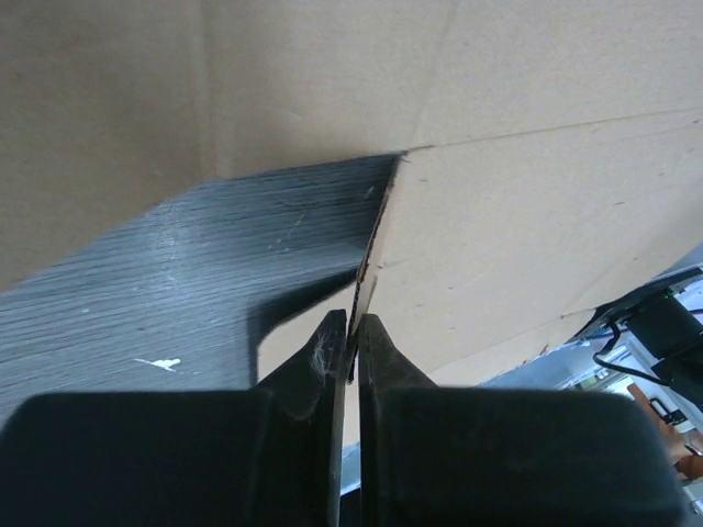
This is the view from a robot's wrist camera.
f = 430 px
depth to the surface at (x=183, y=68): 9.0 centimeters
depth to the surface at (x=335, y=97): 11.1 centimeters
depth to the surface at (x=178, y=184): 11.2 centimeters
depth to the surface at (x=415, y=66): 11.4 centimeters
depth to the surface at (x=685, y=361): 45.7 centimeters
